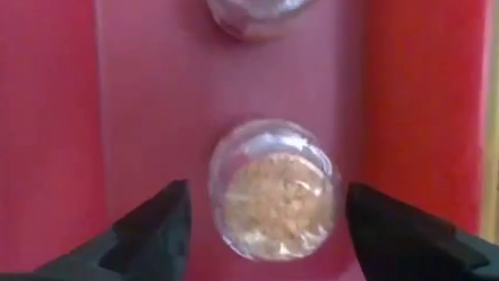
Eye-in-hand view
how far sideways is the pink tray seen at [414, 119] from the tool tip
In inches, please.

right: 2 in

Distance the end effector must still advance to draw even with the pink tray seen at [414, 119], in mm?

about 24 mm

